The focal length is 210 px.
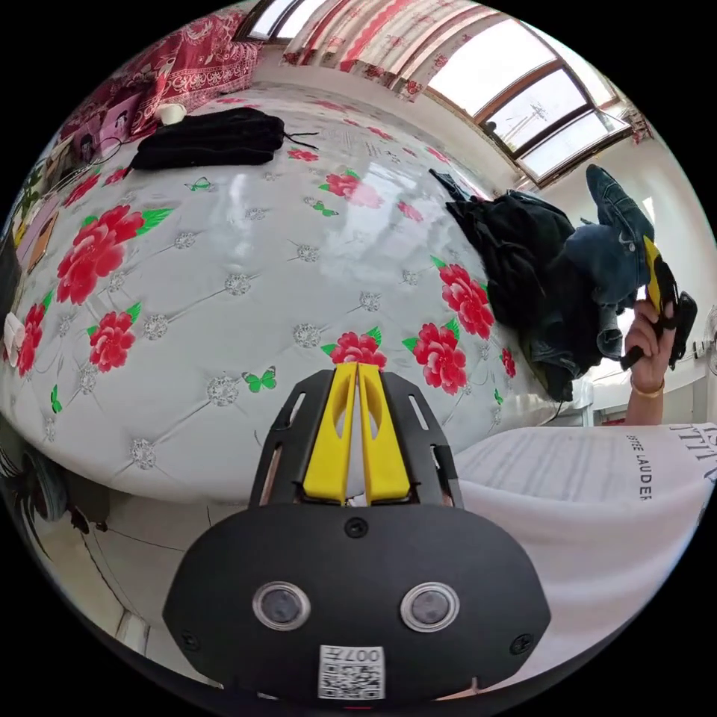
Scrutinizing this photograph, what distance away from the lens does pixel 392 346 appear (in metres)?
0.361

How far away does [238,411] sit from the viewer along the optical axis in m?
0.228

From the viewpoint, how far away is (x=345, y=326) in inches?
13.01

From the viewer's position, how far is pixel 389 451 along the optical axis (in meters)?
0.074

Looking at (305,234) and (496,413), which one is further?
(496,413)

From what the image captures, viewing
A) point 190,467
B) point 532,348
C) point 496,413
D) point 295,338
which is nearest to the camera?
point 190,467

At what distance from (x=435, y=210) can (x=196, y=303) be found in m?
0.783

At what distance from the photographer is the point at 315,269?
33.3 centimetres

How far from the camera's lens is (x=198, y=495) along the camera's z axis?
0.567ft

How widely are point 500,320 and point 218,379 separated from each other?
71.9cm

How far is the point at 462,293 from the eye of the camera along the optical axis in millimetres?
510

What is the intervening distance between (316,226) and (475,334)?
0.445 m

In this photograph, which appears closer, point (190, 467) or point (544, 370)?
point (190, 467)

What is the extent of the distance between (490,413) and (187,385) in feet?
1.909

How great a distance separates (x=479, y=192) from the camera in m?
1.202

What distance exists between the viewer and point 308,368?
11.25 inches

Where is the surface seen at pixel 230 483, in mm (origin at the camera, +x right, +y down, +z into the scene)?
(-155, 142, 196)

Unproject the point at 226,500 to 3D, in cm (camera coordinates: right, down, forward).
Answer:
(-16.0, 16.3, 18.8)

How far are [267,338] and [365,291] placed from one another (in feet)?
0.634

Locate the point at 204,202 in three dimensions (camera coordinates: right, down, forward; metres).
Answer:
(-0.300, -0.307, 0.260)

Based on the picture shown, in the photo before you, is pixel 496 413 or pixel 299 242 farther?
pixel 496 413

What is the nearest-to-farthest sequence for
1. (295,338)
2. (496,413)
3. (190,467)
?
1. (190,467)
2. (295,338)
3. (496,413)

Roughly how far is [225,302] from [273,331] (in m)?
0.084
